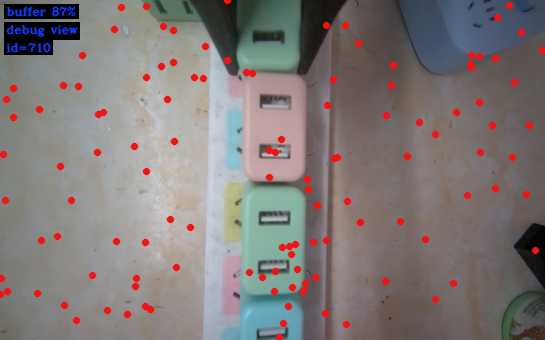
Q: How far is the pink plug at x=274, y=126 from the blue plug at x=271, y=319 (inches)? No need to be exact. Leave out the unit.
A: 3
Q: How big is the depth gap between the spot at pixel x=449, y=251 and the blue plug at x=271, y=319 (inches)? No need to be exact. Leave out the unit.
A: 4
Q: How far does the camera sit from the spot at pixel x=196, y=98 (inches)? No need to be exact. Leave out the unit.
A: 6
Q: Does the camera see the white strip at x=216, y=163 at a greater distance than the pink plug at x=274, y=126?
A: yep
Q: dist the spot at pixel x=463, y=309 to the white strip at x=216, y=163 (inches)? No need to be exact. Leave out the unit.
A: 9
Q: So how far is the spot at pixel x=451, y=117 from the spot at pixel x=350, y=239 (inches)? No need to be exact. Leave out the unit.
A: 5
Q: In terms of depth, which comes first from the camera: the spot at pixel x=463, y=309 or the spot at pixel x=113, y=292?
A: spot at pixel x=113, y=292
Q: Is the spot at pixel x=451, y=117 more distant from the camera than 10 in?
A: nope
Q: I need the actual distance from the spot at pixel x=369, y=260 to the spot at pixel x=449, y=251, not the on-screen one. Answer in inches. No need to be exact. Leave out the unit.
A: 3
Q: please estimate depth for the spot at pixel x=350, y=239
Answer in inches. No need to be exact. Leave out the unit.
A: 6
